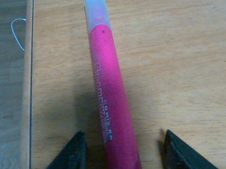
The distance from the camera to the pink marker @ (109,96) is 0.107 meters.
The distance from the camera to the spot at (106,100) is 0.107 meters.
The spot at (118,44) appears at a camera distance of 0.146 meters.
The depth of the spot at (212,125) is 0.113 meters.
